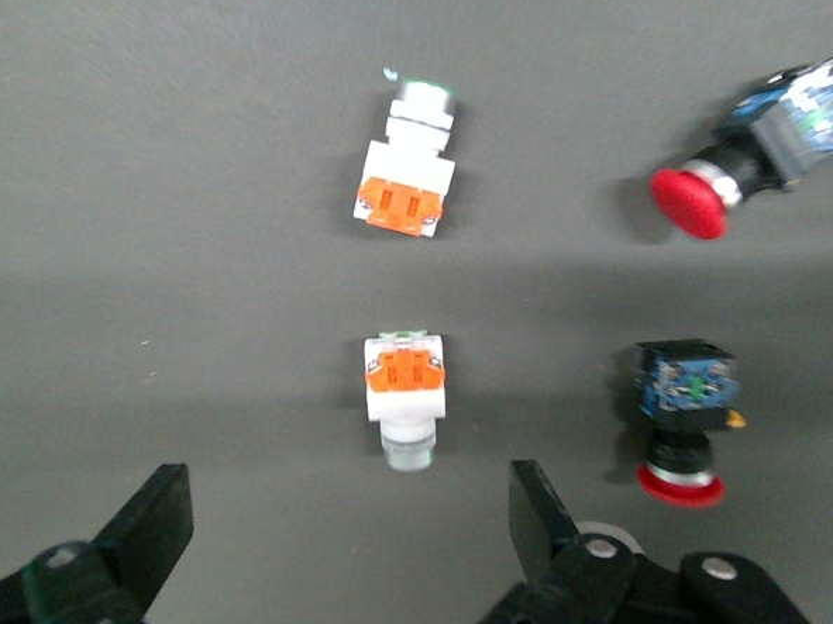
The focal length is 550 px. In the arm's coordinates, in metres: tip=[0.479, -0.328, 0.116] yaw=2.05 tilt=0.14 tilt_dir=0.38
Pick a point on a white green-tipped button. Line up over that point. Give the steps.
White green-tipped button: pixel (408, 399)
Spot straight below the gripper: (366, 381)
Offset right in the picture ≈ 0.019 m
Offset up in the picture ≈ -0.009 m
Picture right, in the arm's axes = (cos(yaw), sin(yaw)) = (cos(2.05), sin(2.05)) = (-0.461, 0.887)
Picture up, in the arm's axes = (-sin(yaw), cos(yaw)) = (-0.887, -0.461)
Move = offset right × picture right + offset up × picture up = 0.019 × (-0.461, 0.887) + (-0.009) × (-0.887, -0.461) = (-0.001, 0.021) m
Goal = tip + move = (0.479, -0.328) + (-0.001, 0.021) = (0.478, -0.307) m
Length of the move = √((-0.001)² + 0.021²) = 0.021 m
Lined up before the move (within 0.02 m)? 0.021 ≥ 0.02, so no
